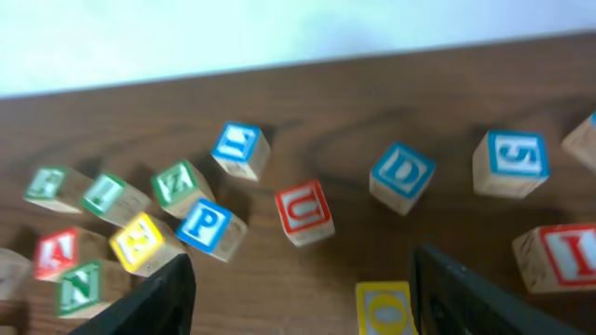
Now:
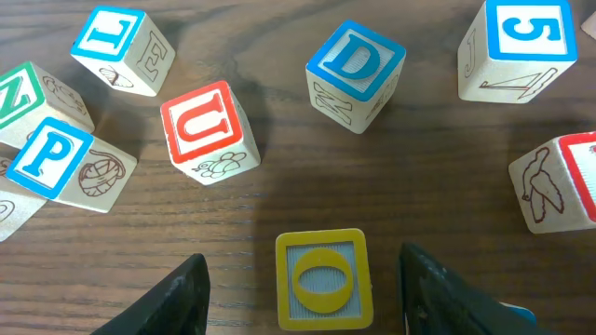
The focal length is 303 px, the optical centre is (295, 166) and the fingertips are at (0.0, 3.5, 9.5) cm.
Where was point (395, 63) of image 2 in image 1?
[428, 173]
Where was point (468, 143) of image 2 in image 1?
[483, 223]
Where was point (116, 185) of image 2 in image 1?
[234, 243]
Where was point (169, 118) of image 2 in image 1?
[282, 203]
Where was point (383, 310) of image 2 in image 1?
out of view
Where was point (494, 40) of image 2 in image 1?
[494, 161]
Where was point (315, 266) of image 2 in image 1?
[382, 306]
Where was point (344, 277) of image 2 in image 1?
[400, 314]
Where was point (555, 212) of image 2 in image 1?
[540, 279]
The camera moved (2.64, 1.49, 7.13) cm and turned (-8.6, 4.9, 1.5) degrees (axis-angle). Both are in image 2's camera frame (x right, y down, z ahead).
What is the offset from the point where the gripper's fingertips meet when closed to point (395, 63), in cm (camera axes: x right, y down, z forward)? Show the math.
Match in image 1: (428, 173)
Lens distortion: small
Without the rotation = (428, 173) rotated by (8.6, -4.9, -1.5) degrees = (399, 125)
Disparity in y = 125 - 63 = 62 px
Pixels from centre = 125 - 166 = -41 px
Depth = (focal length * move down - pixels from centre * move ahead) / disparity = (303 * 1.49 - (-41) * 7.13) / 62 = (451.47 - (-292.33)) / 62 = 743.8 / 62 = 12.0 cm
Right of the camera = (x - centre x) * depth / focal length = (395 - 295) * 12.0 / 303 = 4.0 cm
Down from the camera = (y - centre y) * depth / focal length = (63 - 166) * 12.0 / 303 = -4.1 cm
From the fingertips = (right, down, depth) - fingertips = (4.0, -4.1, 12.0) - (0.0, 3.5, 9.5) = (4.0, -7.6, 2.5) cm
Between the fingers? no
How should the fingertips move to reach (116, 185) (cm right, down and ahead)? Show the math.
Match in image 1: (234, 243)
Lens distortion: small
Without the rotation = (234, 243) rotated by (8.6, -4.9, -1.5) degrees = (210, 199)
Disparity in x = 210 - 116 = 94 px
Pixels from centre = 210 - 295 = -85 px
Depth = (focal length * move right - pixels from centre * move ahead) / disparity = (303 * 2.64 - (-85) * 7.13) / 94 = (799.92 - (-606.05)) / 94 = 1405.97 / 94 = 15.0 cm
Right of the camera = (x - centre x) * depth / focal length = (116 - 295) * 15.0 / 303 = -8.9 cm
Down from the camera = (y - centre y) * depth / focal length = (185 - 166) * 15.0 / 303 = 0.9 cm
From the fingertips = (right, down, depth) - fingertips = (-8.9, 0.9, 15.0) - (0.0, 3.5, 9.5) = (-8.9, -2.6, 5.5) cm
Between the fingers? no
